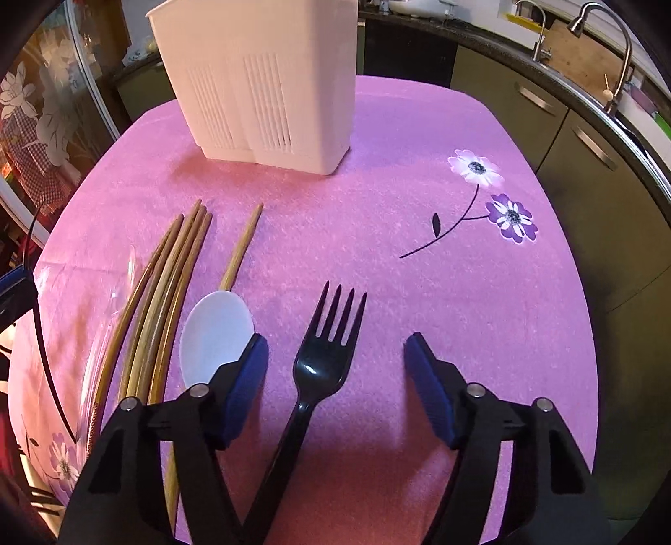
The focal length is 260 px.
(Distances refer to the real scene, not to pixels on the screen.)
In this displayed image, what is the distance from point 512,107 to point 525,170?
499mm

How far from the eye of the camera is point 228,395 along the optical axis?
0.244ft

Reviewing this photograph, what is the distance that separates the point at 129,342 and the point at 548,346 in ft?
0.870

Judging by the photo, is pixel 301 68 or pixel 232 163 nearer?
pixel 301 68

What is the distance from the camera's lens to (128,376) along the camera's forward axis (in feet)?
0.365

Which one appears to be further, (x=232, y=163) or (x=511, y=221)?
(x=232, y=163)

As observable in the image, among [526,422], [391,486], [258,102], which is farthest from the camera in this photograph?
[258,102]

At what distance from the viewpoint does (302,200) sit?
17.1 centimetres

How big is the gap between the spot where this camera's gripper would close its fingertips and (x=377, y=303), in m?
0.032

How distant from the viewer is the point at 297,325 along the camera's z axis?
0.130m

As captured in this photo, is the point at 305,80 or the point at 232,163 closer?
the point at 305,80

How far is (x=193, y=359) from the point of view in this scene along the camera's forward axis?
10.9 cm

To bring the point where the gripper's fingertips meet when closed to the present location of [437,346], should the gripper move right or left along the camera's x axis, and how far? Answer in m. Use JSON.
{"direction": "right", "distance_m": 0.053}

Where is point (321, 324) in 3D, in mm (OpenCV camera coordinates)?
(-6, 24, 130)

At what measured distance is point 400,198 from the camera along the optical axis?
17.0 centimetres

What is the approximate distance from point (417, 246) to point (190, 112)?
0.203 m

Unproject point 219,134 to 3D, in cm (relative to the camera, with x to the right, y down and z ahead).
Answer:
(-9.1, -11.4, 17.0)

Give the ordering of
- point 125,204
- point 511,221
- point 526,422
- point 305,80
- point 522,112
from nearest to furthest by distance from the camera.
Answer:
point 526,422, point 305,80, point 511,221, point 125,204, point 522,112

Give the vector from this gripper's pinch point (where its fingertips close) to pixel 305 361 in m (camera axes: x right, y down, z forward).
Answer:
(-0.014, 0.004, -0.008)

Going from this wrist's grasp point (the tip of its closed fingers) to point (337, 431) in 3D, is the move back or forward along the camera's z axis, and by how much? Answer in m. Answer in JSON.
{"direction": "back", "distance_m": 0.024}

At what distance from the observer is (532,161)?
0.470 m

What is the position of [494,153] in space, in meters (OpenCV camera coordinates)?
(0.165, -0.127, 0.204)

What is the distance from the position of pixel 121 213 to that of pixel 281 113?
0.590 ft

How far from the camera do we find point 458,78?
55.8 centimetres

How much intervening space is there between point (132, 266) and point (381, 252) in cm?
17.9

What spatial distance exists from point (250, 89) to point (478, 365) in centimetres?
21.1

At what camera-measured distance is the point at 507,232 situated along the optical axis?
0.514ft
